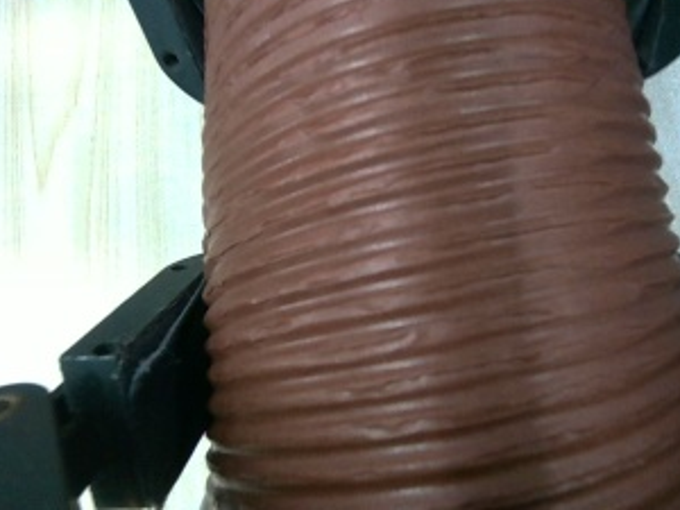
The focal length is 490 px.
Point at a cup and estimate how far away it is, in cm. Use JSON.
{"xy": [440, 227], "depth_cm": 5.3}
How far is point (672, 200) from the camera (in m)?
0.149
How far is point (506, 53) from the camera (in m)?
0.056
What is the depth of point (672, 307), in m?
0.062
